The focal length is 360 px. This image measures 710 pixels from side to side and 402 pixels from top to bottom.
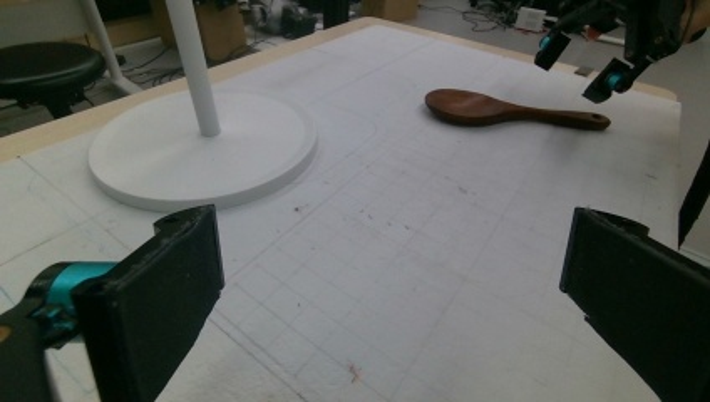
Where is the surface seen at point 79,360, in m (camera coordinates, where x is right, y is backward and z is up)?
(-0.147, -0.193, -0.085)

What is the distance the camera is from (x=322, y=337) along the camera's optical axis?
0.211 metres

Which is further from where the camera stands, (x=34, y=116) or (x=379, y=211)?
(x=34, y=116)

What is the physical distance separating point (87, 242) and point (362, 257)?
0.196 metres

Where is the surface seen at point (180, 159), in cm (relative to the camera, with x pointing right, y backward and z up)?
(-15.5, -32.1, 3.6)

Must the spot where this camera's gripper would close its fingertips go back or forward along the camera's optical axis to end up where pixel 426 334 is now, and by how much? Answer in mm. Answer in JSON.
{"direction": "forward", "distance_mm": 103}

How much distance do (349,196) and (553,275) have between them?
16.5 cm

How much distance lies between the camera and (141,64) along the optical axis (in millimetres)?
2003

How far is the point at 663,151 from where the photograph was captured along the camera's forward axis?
1.301 ft

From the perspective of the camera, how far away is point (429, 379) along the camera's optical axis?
0.197 metres

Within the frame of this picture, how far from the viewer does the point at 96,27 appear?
4.757 feet

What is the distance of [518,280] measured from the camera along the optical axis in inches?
9.89

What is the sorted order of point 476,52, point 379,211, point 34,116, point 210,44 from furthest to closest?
point 210,44
point 34,116
point 476,52
point 379,211

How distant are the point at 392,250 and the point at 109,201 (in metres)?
0.228

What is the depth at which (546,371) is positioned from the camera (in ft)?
0.668

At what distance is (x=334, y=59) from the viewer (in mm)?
550

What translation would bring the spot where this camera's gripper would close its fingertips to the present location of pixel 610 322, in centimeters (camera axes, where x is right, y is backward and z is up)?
(4.6, 3.5, -1.9)

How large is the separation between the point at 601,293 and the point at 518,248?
8.12 inches

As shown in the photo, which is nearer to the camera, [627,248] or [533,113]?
[627,248]

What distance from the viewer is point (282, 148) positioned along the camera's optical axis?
0.342 metres

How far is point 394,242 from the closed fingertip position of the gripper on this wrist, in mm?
161

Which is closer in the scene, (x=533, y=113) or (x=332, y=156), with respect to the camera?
(x=332, y=156)

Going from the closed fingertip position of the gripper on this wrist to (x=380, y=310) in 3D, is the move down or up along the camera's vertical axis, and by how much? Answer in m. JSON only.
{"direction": "down", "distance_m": 0.061}

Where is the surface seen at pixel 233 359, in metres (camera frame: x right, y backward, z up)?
(-0.067, -0.199, -0.087)

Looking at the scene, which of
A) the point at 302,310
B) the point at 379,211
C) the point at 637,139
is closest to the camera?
the point at 302,310

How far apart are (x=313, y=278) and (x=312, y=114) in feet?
0.753
